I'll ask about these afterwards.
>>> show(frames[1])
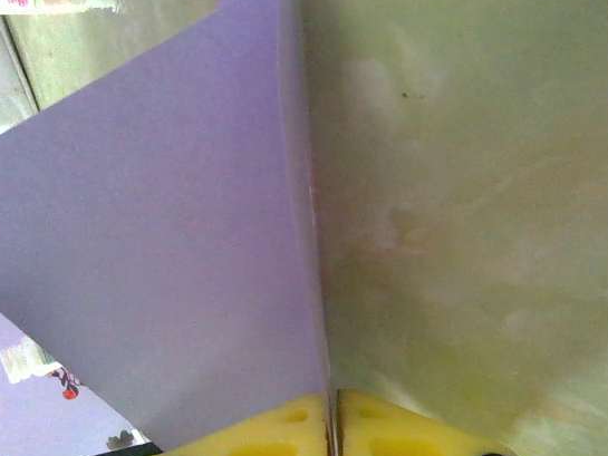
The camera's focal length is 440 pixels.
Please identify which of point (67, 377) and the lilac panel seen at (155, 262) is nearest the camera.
The lilac panel seen at (155, 262).
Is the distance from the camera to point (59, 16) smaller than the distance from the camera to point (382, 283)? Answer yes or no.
No.
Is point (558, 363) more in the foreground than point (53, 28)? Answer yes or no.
Yes.
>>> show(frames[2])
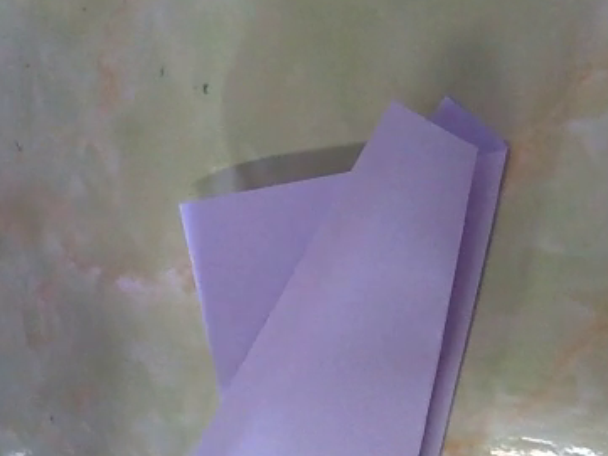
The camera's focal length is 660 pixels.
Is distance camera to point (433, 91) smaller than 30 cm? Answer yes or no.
Yes.
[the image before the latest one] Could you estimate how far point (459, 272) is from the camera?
7.5 cm.
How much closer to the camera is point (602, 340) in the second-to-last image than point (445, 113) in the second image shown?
5.1 cm.
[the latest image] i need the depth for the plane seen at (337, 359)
13.8 cm.
